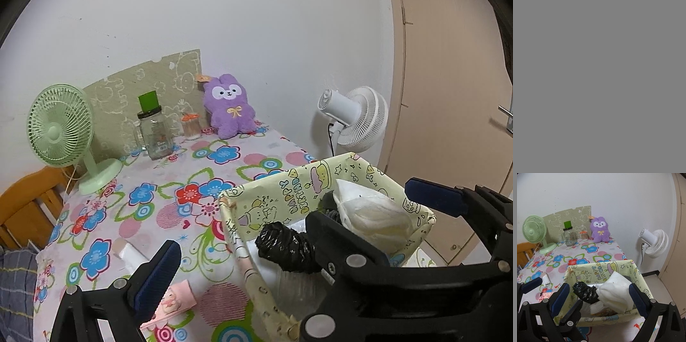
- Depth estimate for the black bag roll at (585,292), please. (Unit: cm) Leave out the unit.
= 18.1
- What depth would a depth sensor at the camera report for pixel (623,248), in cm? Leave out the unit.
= 81.1
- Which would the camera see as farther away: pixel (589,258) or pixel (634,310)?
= pixel (589,258)
